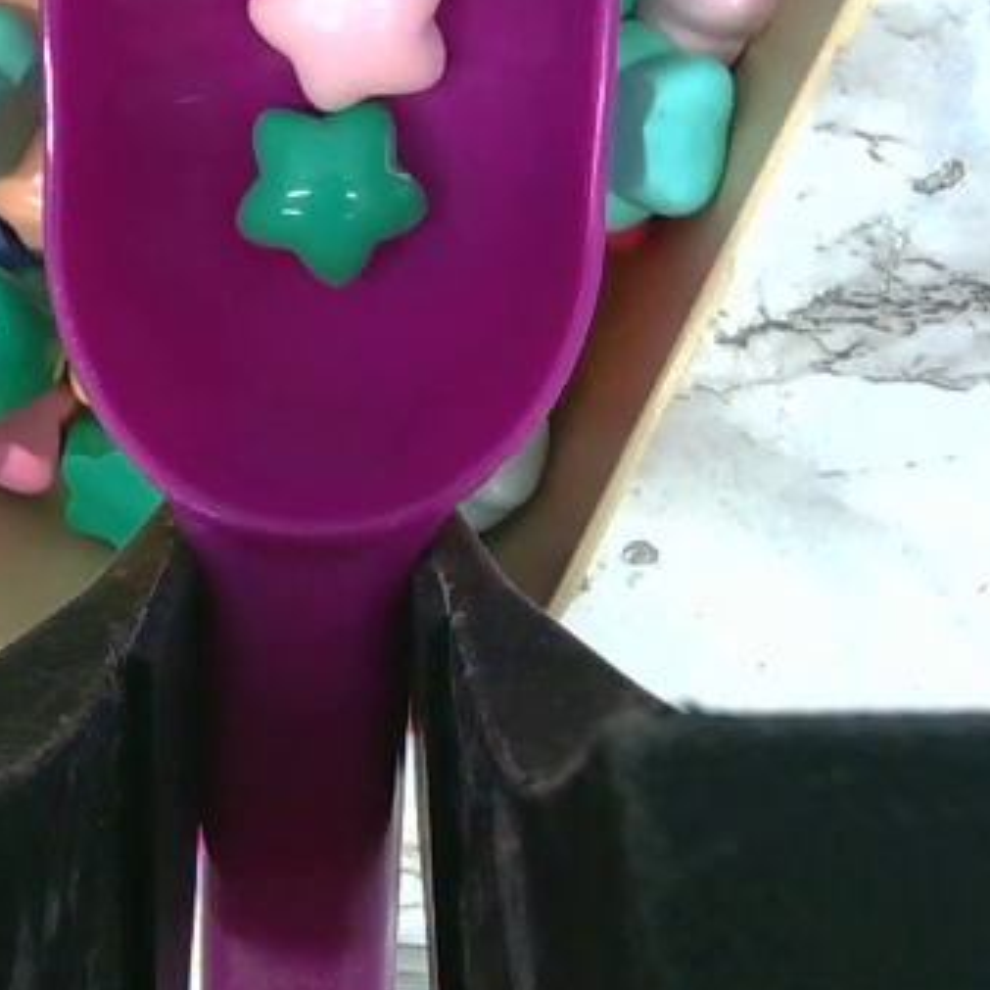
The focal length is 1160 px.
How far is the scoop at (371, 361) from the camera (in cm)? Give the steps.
Real span ≈ 5.2 cm
Edges: (71, 361), (571, 361)
Span in pixels = 571 - 71 = 500 px
Distance = focal length · real span / span in pixels = 1160 · 5.2 / 500 = 12.1 cm
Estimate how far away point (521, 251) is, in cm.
12.4
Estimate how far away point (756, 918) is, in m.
0.032
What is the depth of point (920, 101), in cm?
15.9
